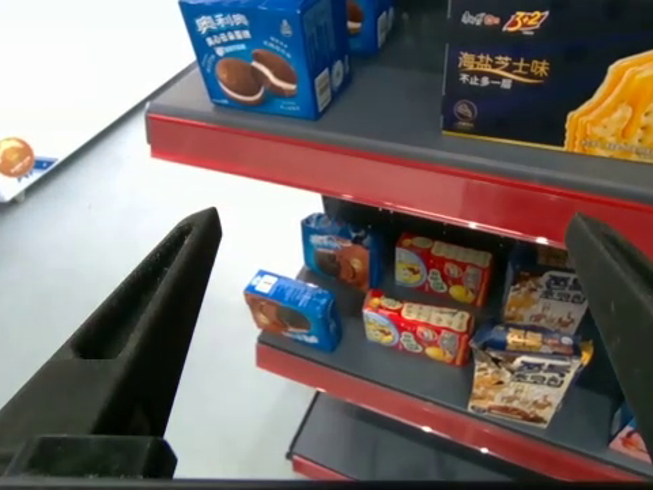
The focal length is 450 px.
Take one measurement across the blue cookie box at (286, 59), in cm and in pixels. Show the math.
Actual size ≈ 12.4 cm
Endpoints: (197, 59), (348, 59)
Apparent size = 348 - 197 = 151 px
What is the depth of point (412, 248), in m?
0.660
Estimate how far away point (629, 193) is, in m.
0.268
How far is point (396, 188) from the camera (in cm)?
32.3
